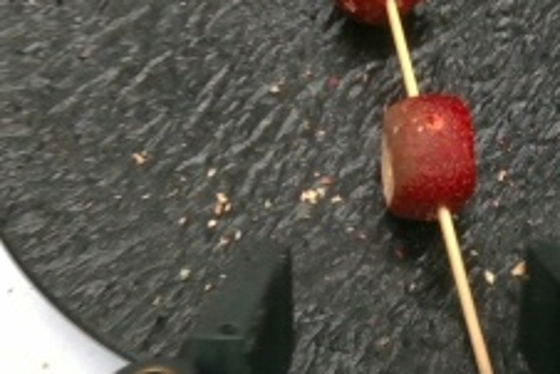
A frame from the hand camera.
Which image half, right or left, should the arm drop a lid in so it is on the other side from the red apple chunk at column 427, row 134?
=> Left
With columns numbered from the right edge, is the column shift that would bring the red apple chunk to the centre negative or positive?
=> Positive
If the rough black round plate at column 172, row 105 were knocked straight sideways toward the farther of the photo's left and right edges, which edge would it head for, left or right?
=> Right
